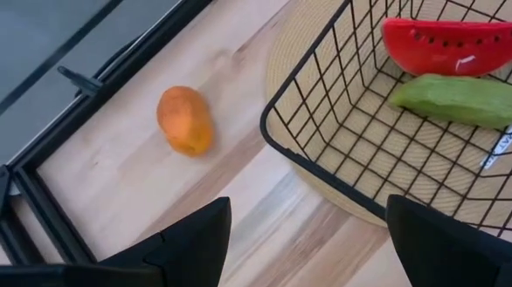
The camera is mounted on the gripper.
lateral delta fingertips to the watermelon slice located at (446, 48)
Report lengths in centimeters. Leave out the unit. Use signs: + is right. 16.0
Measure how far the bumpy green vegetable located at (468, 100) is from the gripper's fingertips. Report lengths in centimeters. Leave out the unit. 26.1
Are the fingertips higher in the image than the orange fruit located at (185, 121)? No.
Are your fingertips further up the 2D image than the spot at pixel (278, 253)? Yes.
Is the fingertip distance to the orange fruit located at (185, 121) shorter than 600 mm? Yes.
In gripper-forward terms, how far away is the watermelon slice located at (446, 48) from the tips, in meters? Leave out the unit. 0.219
